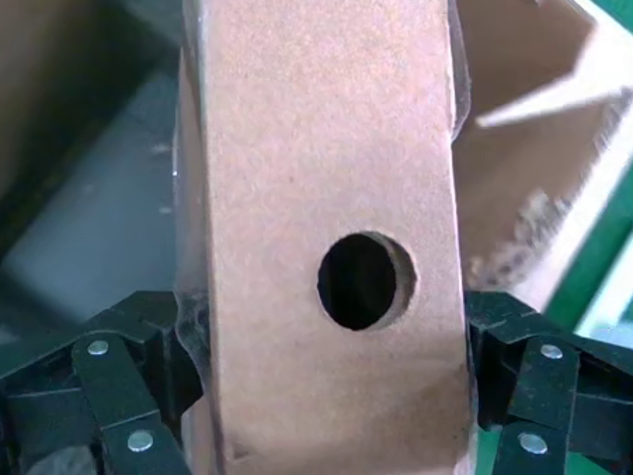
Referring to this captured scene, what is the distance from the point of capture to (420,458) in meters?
0.12

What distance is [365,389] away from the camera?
11.6cm

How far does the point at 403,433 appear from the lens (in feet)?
0.38

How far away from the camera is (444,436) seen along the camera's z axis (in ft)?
0.39

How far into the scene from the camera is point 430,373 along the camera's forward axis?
11.9 cm

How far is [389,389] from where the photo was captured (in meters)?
0.12

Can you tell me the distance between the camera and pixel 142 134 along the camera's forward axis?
0.46 m
